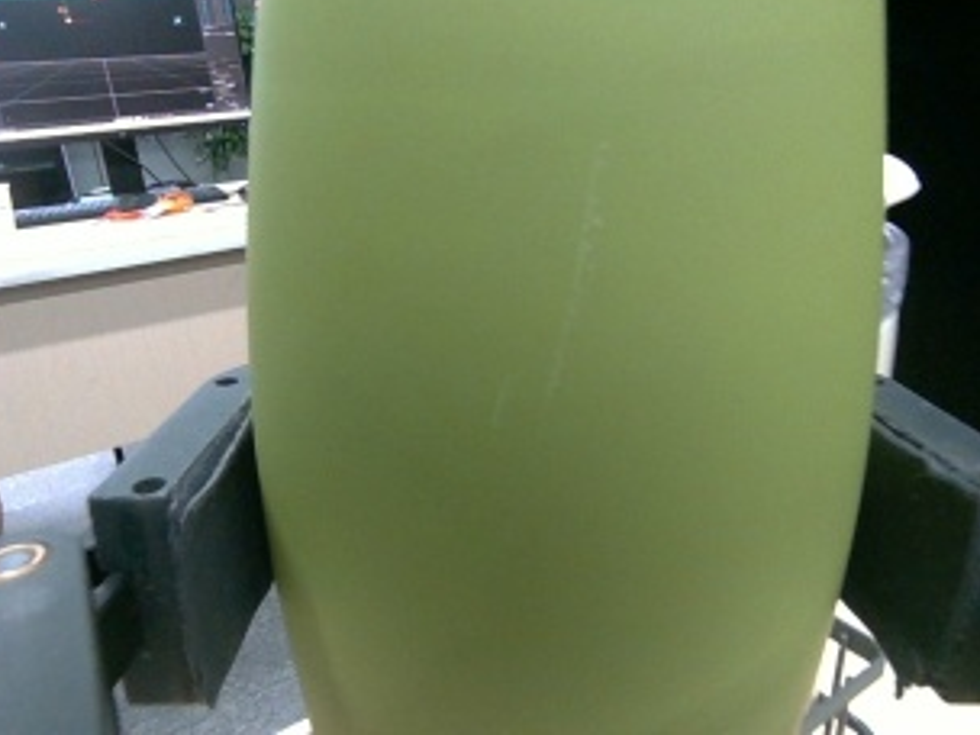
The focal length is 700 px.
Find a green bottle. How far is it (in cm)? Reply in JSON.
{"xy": [565, 143], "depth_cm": 5.2}
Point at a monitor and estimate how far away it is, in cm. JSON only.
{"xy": [88, 49], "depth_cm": 141.5}
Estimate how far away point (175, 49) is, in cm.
149.1
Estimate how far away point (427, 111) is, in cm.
5.3
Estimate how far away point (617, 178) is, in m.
0.053
